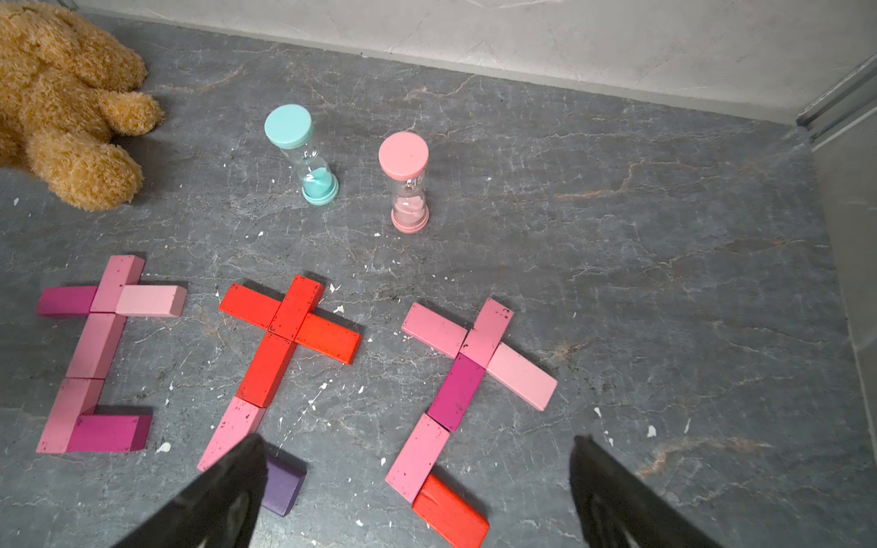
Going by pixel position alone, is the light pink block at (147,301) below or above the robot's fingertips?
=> above
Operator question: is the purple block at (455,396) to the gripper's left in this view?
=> no
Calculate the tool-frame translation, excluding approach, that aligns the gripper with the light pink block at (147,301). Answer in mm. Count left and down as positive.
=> +289, +79
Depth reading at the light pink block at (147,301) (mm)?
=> 321
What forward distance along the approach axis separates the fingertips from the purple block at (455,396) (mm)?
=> 142
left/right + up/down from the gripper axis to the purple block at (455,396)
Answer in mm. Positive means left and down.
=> -28, +130
